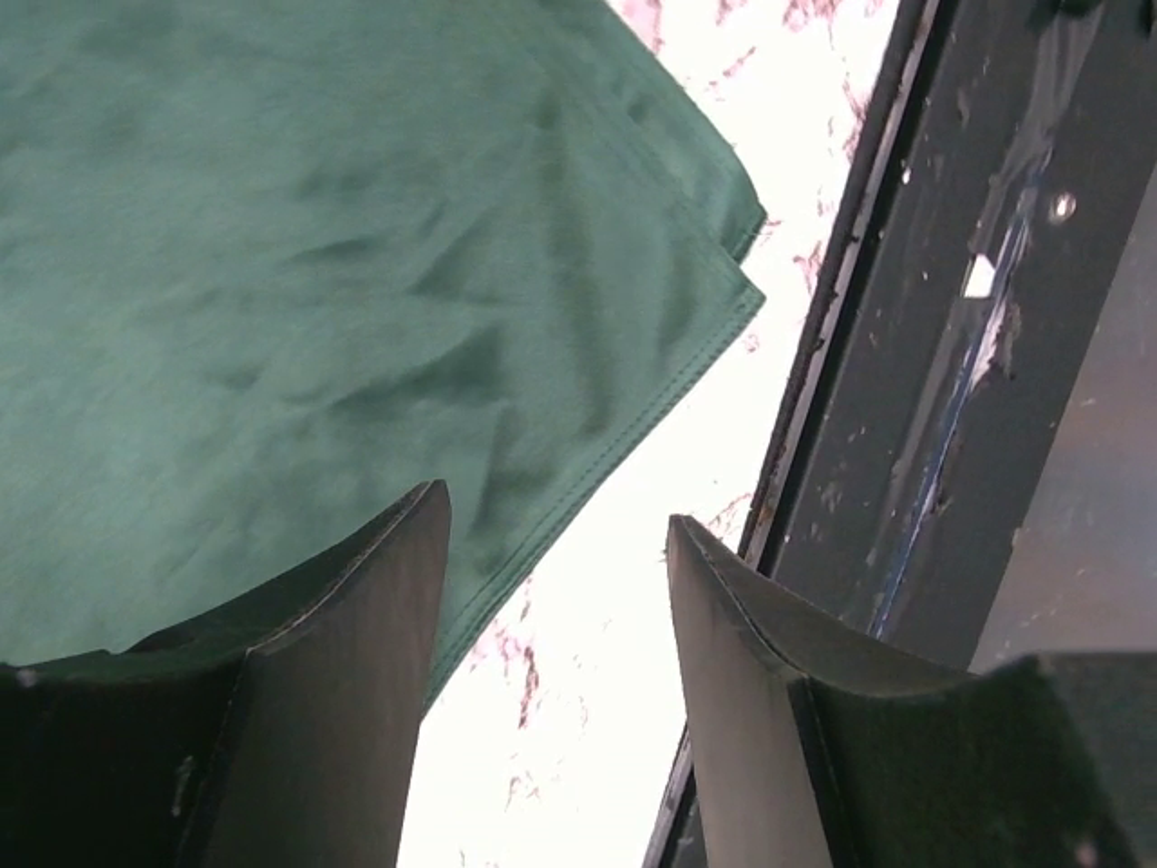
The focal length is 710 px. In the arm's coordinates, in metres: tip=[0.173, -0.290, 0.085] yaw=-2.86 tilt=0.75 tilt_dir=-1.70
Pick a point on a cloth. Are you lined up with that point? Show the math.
Cloth: pixel (338, 254)
Spot straight below the gripper: (482, 462)
Offset right in the picture ≈ -0.037 m
Offset up in the picture ≈ 0.061 m
Picture right, in the arm's axes = (cos(yaw), sin(yaw)) = (cos(-2.86), sin(-2.86)) = (-0.961, -0.278)
Picture up, in the arm's axes = (-sin(yaw), cos(yaw)) = (0.278, -0.961)
Move = offset right × picture right + offset up × picture up = -0.037 × (-0.961, -0.278) + 0.061 × (0.278, -0.961) = (0.053, -0.048) m
New position = tip + move = (0.173, -0.290) + (0.053, -0.048) = (0.226, -0.338) m
Distance to move = √(0.053² + (-0.048)²) = 0.072 m
Lined up (within 0.02 m)? 0.072 ≥ 0.02, so no
